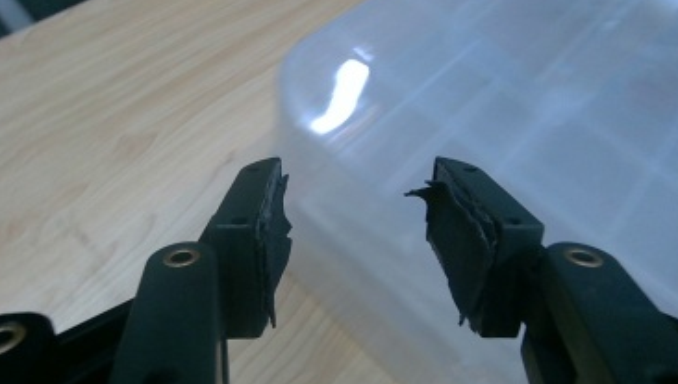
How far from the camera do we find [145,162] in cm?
32.6

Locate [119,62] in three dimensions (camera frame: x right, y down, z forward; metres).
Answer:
(-0.207, -0.122, 0.372)

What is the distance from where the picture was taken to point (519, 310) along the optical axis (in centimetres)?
8.7

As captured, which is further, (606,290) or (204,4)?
(204,4)

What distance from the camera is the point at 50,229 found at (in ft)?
0.96

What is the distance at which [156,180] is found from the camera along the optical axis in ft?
1.05

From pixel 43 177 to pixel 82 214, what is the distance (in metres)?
0.05

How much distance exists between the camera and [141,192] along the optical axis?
31.4cm

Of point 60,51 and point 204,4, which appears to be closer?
point 60,51

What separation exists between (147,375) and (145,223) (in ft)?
0.92

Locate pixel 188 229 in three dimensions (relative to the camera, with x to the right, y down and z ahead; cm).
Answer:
(-11.6, 2.9, 30.5)

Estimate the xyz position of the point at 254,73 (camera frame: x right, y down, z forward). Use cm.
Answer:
(-8.1, -11.4, 38.6)

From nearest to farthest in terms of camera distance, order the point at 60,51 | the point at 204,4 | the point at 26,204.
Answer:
the point at 26,204 < the point at 60,51 < the point at 204,4

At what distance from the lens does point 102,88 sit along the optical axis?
1.167 feet

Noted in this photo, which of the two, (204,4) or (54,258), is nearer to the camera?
(54,258)

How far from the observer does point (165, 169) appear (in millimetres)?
326

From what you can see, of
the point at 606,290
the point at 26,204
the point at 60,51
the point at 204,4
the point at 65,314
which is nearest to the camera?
the point at 606,290

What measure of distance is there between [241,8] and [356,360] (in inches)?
14.39

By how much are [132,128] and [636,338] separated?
0.36 m

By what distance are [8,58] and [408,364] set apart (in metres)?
0.43

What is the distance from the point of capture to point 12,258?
27.8 centimetres

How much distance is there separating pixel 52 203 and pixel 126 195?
0.178 feet

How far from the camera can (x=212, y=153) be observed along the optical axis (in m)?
0.34
